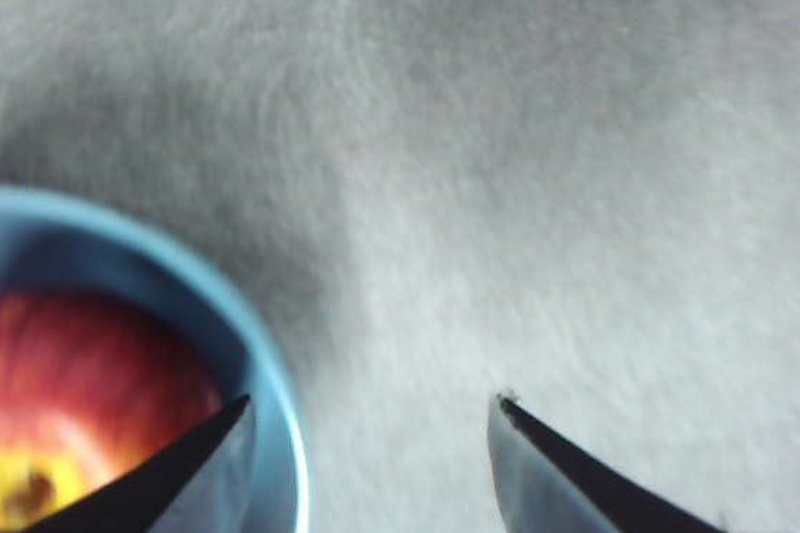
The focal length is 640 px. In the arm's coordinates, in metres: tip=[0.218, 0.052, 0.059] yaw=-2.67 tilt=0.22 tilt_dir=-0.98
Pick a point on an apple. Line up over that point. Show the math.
Apple: pixel (41, 403)
Where the gripper would land: (381, 348)
Gap right in the image: about -0.064 m
Gap up in the image: about 0.005 m, after correcting for the viewing angle (in raw pixels, the point is below the landing spot)
Image right, in the arm's axes = (cos(yaw), sin(yaw)) = (cos(-2.67), sin(-2.67)) = (-0.891, -0.454)
Image up, in the arm's axes = (-sin(yaw), cos(yaw)) = (0.454, -0.891)
Move = gap right * image right + gap up * image up = -0.064 * (-0.891, -0.454) + 0.005 * (0.454, -0.891) = (0.059, 0.025) m
Goal = tip + move = (0.218, 0.052) + (0.059, 0.025) = (0.277, 0.077) m
Distance to move = sqrt(0.059^2 + 0.025^2) = 0.064 m
Lined up before moving (within 0.02 m)? 0.064 >= 0.02, so no
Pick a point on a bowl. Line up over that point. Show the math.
Bowl: pixel (273, 418)
Where the gripper would land: (381, 348)
Gap right in the image: about -0.026 m
Gap up in the image: about -0.011 m
Image right, in the arm's axes = (cos(yaw), sin(yaw)) = (cos(-2.67), sin(-2.67)) = (-0.891, -0.454)
Image up, in the arm's axes = (-sin(yaw), cos(yaw)) = (0.454, -0.891)
Move = gap right * image right + gap up * image up = -0.026 * (-0.891, -0.454) + (-0.011) * (0.454, -0.891) = (0.018, 0.022) m
Goal = tip + move = (0.218, 0.052) + (0.018, 0.022) = (0.236, 0.074) m
Distance to move = sqrt(0.018^2 + 0.022^2) = 0.028 m
Lined up before moving (within 0.02 m)? 0.028 >= 0.02, so no
